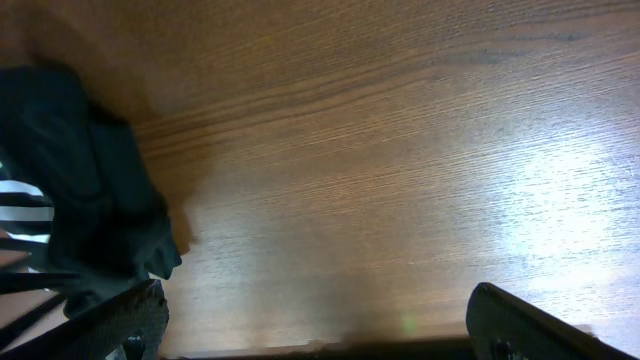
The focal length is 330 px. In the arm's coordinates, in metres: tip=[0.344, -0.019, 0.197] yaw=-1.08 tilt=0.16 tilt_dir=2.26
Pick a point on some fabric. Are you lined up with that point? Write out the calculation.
Fabric: at (81, 200)
Spot straight below the gripper: (357, 114)
Error right in the picture ≈ -0.260 m
Error up in the picture ≈ -0.085 m
Picture right, in the arm's axes = (cos(yaw), sin(yaw)) = (cos(-1.08), sin(-1.08)) = (0.471, -0.882)
Picture up, in the arm's axes = (-sin(yaw), cos(yaw)) = (0.882, 0.471)
Move = error right * picture right + error up * picture up = -0.260 * (0.471, -0.882) + (-0.085) * (0.882, 0.471) = (-0.197, 0.189) m
Goal = tip + move = (0.344, -0.019) + (-0.197, 0.189) = (0.147, 0.170) m
Length of the move = sqrt((-0.197)^2 + 0.189^2) = 0.273 m
Lined up (within 0.02 m)? 0.273 >= 0.02, so no
